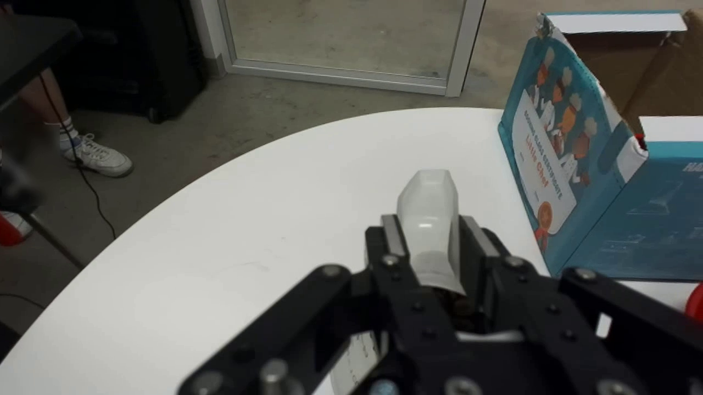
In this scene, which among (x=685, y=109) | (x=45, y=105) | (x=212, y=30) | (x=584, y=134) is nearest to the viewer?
(x=584, y=134)

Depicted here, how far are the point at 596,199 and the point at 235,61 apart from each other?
1.87 m

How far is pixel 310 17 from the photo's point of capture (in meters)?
2.11

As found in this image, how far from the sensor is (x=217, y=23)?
69.30 inches

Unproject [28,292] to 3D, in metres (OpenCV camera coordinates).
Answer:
(-0.995, 0.293, 1.245)

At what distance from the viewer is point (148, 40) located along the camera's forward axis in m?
1.41

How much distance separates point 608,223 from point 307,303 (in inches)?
12.58

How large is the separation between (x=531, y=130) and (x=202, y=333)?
0.40 metres

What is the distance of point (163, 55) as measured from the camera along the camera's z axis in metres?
1.52

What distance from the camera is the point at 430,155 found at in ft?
1.67

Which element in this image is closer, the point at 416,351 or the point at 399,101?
the point at 416,351

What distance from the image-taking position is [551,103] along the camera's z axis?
41.0 centimetres

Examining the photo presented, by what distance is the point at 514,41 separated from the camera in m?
2.15

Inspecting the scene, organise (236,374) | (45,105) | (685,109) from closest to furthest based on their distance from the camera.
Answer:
1. (236,374)
2. (685,109)
3. (45,105)

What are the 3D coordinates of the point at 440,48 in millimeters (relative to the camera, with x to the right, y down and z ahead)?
(415, -692, 1870)

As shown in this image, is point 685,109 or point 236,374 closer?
point 236,374

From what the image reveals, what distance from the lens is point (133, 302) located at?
38.8 centimetres

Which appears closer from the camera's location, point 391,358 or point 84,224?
point 391,358

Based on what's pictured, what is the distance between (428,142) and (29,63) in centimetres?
42.8

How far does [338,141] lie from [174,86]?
1.36 m

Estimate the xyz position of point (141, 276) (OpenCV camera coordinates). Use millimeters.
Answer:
(-211, 80, 407)

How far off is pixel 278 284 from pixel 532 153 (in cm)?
30.8

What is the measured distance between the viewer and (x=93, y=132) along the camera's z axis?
1.63 metres
